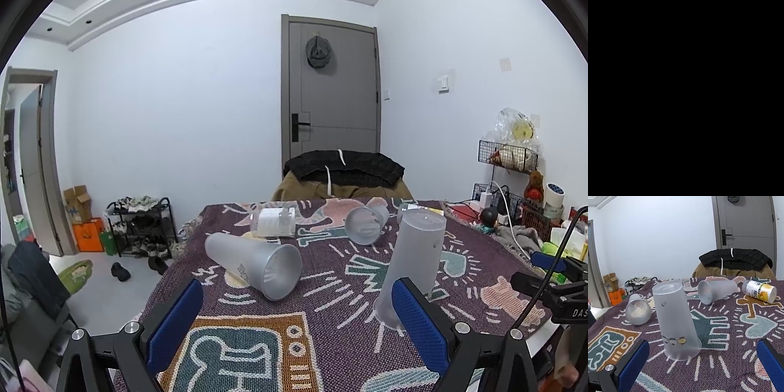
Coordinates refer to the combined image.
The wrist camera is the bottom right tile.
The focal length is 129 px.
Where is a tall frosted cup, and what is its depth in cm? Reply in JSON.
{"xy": [675, 322], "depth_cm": 22.0}
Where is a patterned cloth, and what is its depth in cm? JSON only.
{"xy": [741, 347], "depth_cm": 26.1}
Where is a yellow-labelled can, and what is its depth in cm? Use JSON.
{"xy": [761, 291], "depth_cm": 41.7}
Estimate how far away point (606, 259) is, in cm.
204.0
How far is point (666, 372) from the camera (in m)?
0.220
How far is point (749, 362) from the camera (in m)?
0.222
